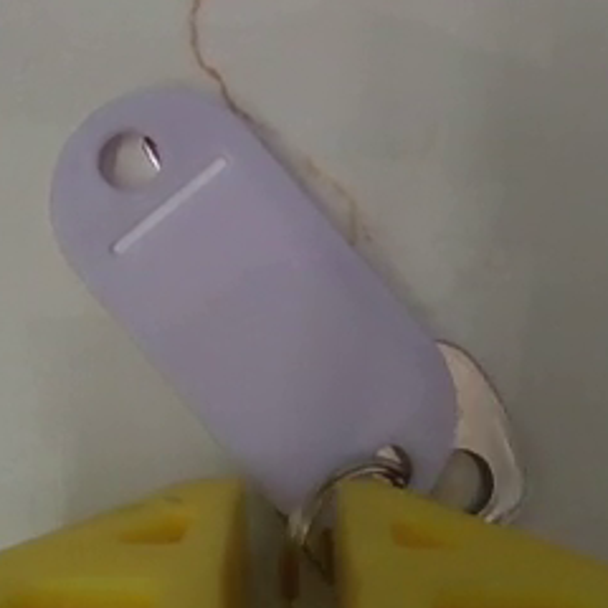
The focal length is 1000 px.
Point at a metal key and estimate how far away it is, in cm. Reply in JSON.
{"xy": [492, 444], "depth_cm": 10.1}
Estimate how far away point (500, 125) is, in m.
0.108
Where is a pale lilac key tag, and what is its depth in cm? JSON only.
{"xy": [244, 297], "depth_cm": 10.2}
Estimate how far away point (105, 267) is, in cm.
10.1
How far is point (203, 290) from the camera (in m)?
0.102
